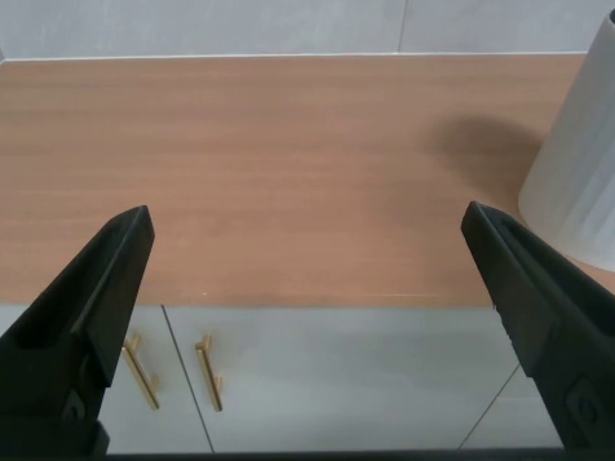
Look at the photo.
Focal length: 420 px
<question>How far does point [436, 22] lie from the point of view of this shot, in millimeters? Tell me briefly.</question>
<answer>Point [436, 22] appears at a camera distance of 816 millimeters.</answer>
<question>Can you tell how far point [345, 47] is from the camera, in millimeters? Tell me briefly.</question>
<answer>The distance from the camera to point [345, 47] is 840 millimeters.</answer>
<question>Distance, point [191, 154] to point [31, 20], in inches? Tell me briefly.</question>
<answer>Measured point to point, point [191, 154] and point [31, 20] are 20.4 inches apart.</answer>
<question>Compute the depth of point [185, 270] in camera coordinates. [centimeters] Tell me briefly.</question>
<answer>In this image, the depth of point [185, 270] is roughly 42.7 centimeters.</answer>
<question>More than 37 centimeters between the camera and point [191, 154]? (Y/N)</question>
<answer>Y</answer>
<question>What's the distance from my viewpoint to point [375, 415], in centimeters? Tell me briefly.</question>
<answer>The range from the camera to point [375, 415] is 59.4 centimeters.</answer>
